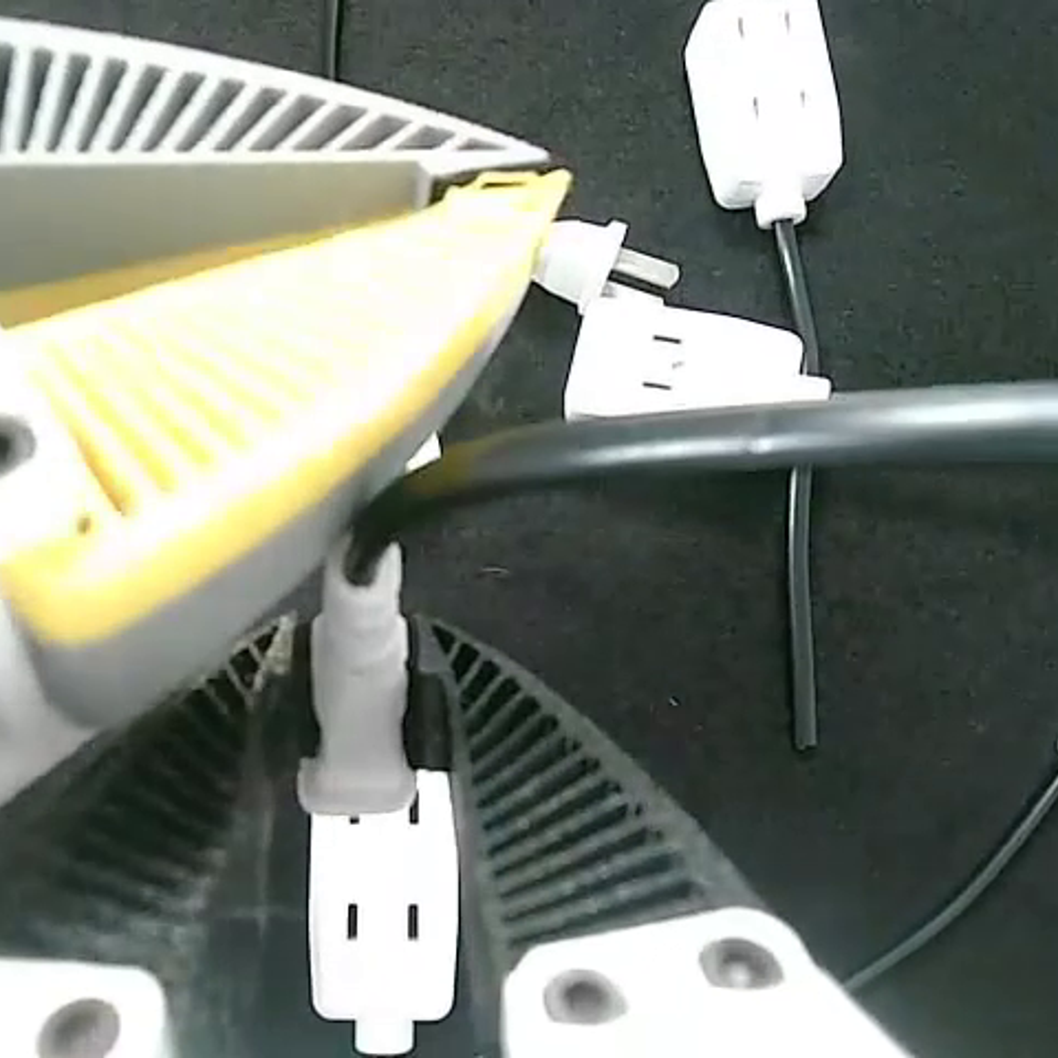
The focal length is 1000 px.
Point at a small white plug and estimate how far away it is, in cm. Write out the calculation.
Location: (583, 252)
Edge pixels: (579, 308), (624, 238)
Size in the image = √((624 − 579)² + (308 − 238)²) = 83 px
True size ≈ 1.9 cm
Distance from the camera = focal length × true size ÷ size in the image = 1000 × 1.9 ÷ 83 = 22.9 cm
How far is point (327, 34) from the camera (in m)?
0.288
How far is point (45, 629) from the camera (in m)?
0.064
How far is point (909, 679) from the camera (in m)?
0.226
